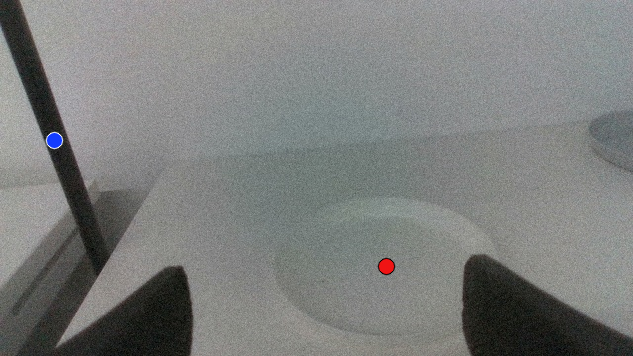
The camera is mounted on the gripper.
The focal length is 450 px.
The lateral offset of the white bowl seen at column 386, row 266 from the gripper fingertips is 5.6 centimetres right.
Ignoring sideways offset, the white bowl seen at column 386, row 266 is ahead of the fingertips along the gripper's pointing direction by 23.3 centimetres.
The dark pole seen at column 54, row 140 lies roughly 38.2 centimetres from the fingertips.
